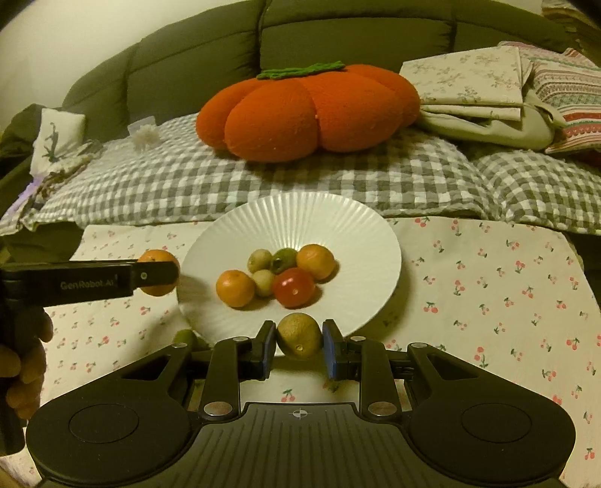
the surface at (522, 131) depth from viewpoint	319mm
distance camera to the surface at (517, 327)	194mm
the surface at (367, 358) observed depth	84mm
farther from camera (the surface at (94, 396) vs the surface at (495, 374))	the surface at (495, 374)
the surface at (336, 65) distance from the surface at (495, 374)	438mm
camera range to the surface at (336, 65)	352mm
